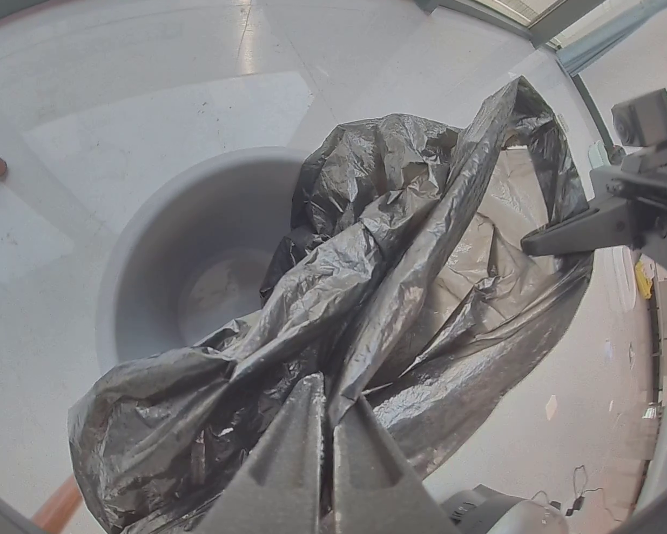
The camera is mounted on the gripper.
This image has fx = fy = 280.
(1) In this image, which is closer: the spot at pixel (145, 251) or the spot at pixel (159, 160)?
Solution: the spot at pixel (145, 251)
(2) Estimate how far from the lens the spot at pixel (485, 2) is.
Solution: 0.990m
(3) For the log: distance between the spot at pixel (159, 160) and the spot at pixel (397, 49)?
Solution: 0.687m
(4) For the spot at pixel (397, 49) and the spot at pixel (225, 74), whose distance to the camera is larger?
Solution: the spot at pixel (397, 49)
(5) Pick the nearer of the spot at pixel (395, 80) and the spot at pixel (107, 51).
Solution: the spot at pixel (107, 51)
(6) Estimate, in the real 3D scene, the distance from the spot at pixel (485, 2) to the spot at pixel (145, 251).
Solution: 1.853m
(7) What's the as-the-crow-flies distance from the spot at pixel (395, 80) to the spot at pixel (107, 51)?
Solution: 0.629m
